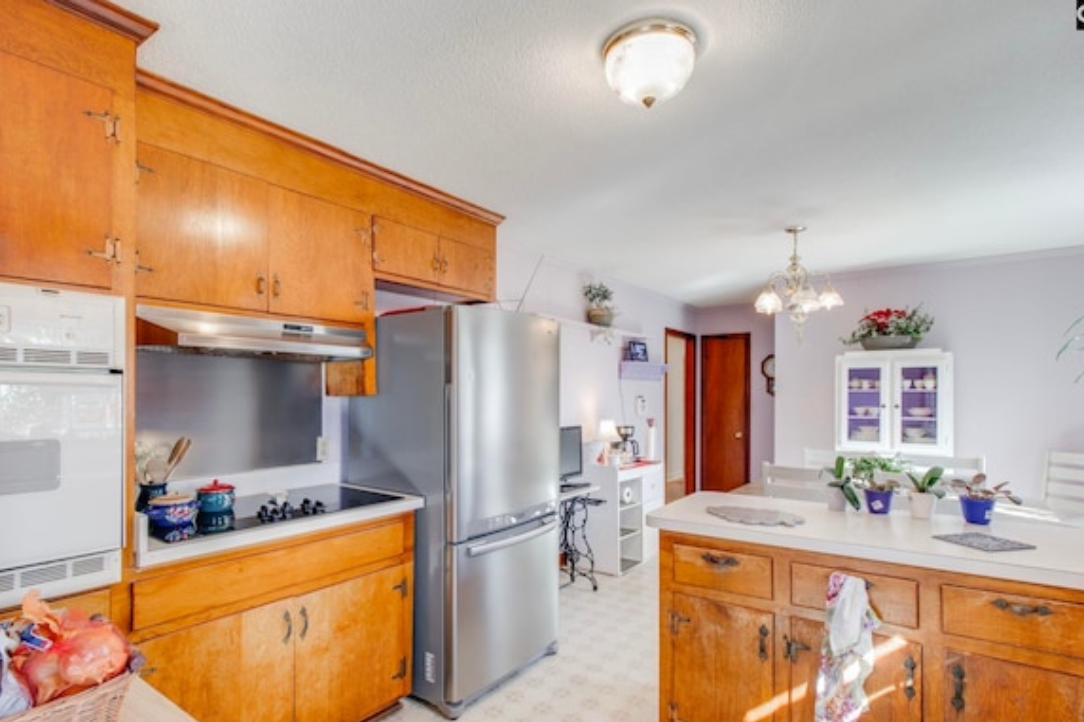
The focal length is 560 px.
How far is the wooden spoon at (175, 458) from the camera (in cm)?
211.9
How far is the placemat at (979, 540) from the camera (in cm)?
171.1
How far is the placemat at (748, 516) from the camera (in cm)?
208.2
